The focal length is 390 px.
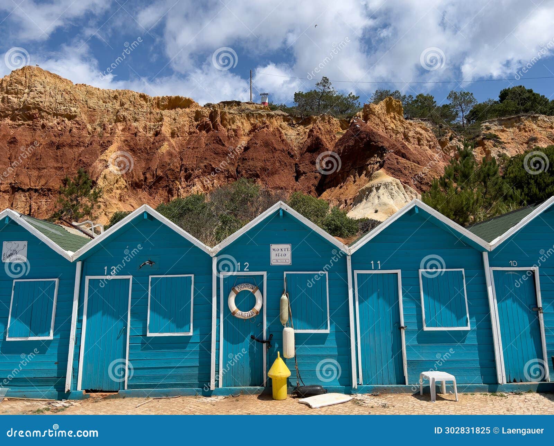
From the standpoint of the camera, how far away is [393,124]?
46.4 meters

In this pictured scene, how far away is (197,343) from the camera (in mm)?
8812

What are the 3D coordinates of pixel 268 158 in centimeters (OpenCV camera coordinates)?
(-106, -776, 4662)

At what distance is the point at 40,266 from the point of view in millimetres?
9188

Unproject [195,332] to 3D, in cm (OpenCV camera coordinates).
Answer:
(-185, 249, 885)

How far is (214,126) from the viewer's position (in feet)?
161

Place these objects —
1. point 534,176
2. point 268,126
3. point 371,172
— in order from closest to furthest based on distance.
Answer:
point 534,176
point 371,172
point 268,126

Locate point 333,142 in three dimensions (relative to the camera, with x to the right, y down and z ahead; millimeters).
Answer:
(7107, -10089, 48406)

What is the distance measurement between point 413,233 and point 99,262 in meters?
7.49

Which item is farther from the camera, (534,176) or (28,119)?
(28,119)

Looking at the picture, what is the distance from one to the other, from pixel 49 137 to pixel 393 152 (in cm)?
3953

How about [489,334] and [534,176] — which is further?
[534,176]

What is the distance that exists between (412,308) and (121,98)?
49.3m

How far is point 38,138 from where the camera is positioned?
45.4 metres

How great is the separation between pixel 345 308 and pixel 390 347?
52.9 inches

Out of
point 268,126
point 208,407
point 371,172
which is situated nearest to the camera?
point 208,407

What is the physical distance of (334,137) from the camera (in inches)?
1925

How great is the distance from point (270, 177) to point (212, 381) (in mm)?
38066

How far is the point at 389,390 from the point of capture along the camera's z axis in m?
8.64

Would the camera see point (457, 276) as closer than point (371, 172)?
Yes

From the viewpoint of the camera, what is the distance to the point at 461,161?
2464 centimetres

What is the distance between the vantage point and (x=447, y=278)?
908 cm

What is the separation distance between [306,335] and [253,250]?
230 centimetres
